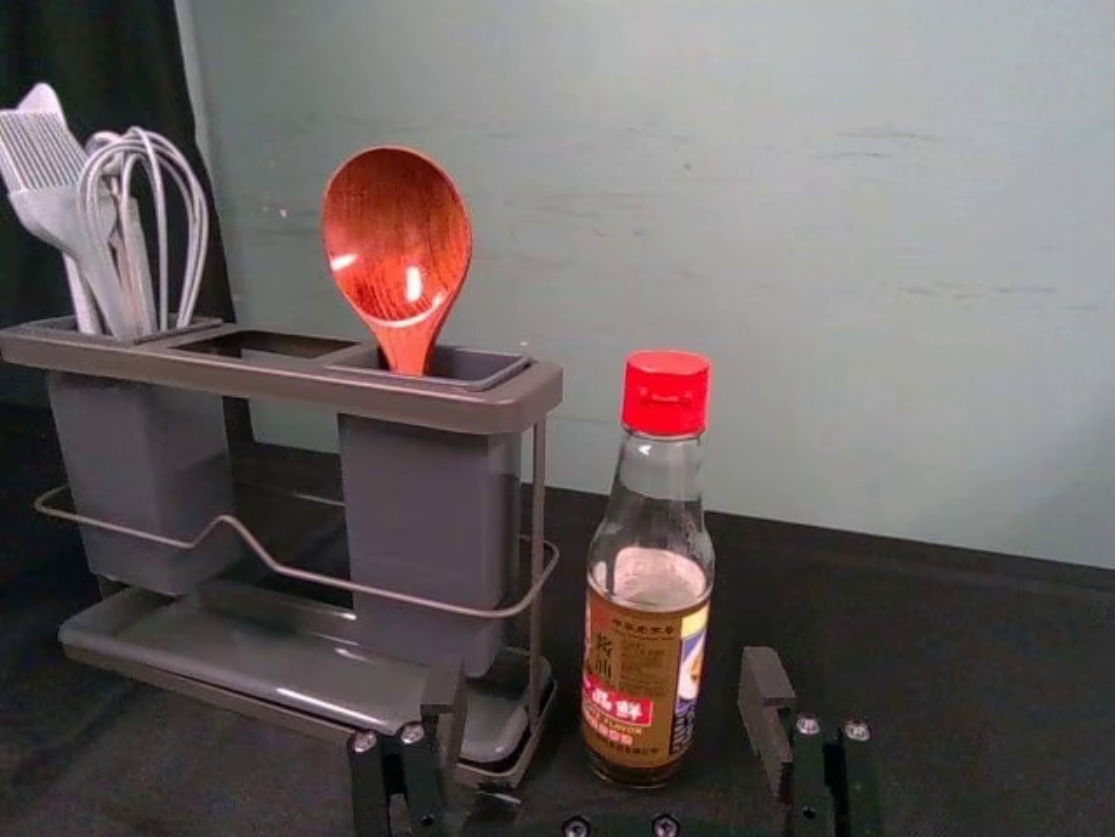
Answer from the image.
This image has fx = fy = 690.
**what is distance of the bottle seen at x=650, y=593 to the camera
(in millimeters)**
Estimated at 239 millimeters.

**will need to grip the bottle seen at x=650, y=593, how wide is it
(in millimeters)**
Around 45 millimeters across.

